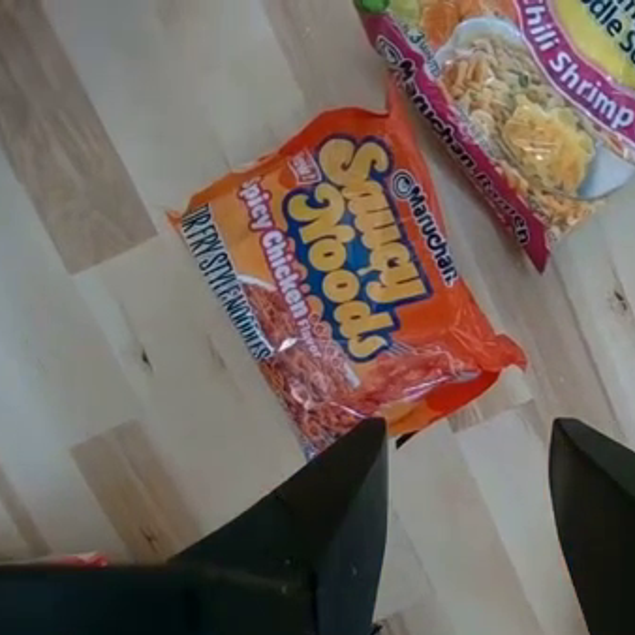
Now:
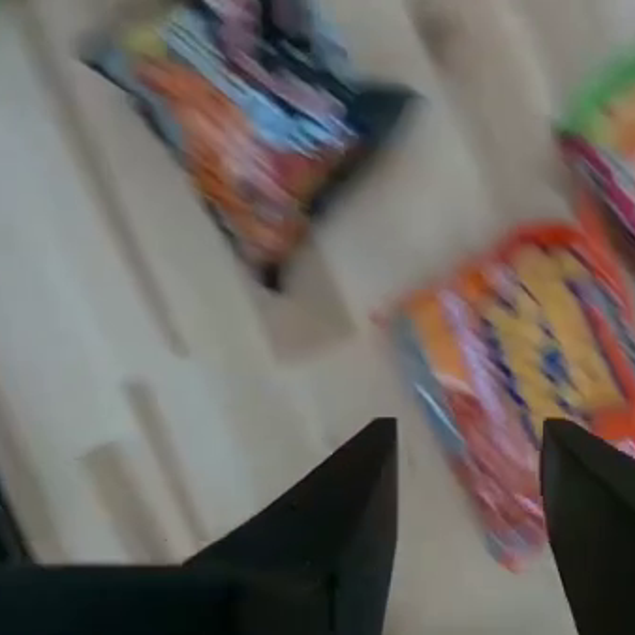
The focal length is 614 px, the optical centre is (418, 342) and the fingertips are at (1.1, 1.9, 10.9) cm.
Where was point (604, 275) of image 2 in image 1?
[410, 166]
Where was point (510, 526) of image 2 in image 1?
[326, 433]
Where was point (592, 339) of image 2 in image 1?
[397, 231]
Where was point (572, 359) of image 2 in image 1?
[376, 253]
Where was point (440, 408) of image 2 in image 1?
[243, 308]
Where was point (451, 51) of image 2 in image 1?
out of view
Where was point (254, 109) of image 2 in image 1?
out of view
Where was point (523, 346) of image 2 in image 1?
[325, 239]
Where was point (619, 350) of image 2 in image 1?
[424, 243]
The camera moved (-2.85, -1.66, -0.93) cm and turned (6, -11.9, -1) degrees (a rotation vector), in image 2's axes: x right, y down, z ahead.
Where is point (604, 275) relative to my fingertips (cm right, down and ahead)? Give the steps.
In image 1: (410, 166)
Lens distortion: small
Without the rotation = (410, 166) rotated by (-6, 11.9, 1) degrees = (540, 232)
Disparity in x = 540 − 604 = -64 px
Pixels from centre = 540 − 418 = 122 px
Depth = (focal length × move right − pixels from centre × move ahead) / disparity = (614 × (-2.85) − 122 × (-0.93)) / (-64) = (-1749.9 − (-113.46)) / (-64) = -1636.44 / (-64) = 25.6 cm
Right of the camera = (x − centre x) × depth / focal length = (604 − 418) × 25.6 / 614 = 7.8 cm
Down from the camera = (y − centre y) × depth / focal length = (275 − 342) × 25.6 / 614 = -2.8 cm
From the fingertips = (right, down, depth) − fingertips = (7.8, -2.8, 25.6) − (1.1, 1.9, 10.9) = (6.7, -4.7, 14.7) cm
Between the fingers? no
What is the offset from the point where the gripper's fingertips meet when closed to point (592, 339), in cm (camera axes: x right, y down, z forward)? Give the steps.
In image 1: (397, 231)
Lens distortion: small
Without the rotation = (397, 231) rotated by (-6, 11.9, 1) degrees = (527, 296)
Disparity in x = 527 − 592 = -65 px
Pixels from centre = 527 − 418 = 109 px
Depth = (focal length × move right − pixels from centre × move ahead) / disparity = (614 × (-2.85) − 109 × (-0.93)) / (-65) = (-1749.9 − (-101.37)) / (-65) = -1648.53 / (-65) = 25.4 cm
Right of the camera = (x − centre x) × depth / focal length = (592 − 418) × 25.4 / 614 = 7.2 cm
Down from the camera = (y − centre y) × depth / focal length = (339 − 342) × 25.4 / 614 = -0.1 cm
From the fingertips = (right, down, depth) − fingertips = (7.2, -0.1, 25.4) − (1.1, 1.9, 10.9) = (6.1, -2.0, 14.5) cm
Between the fingers? no
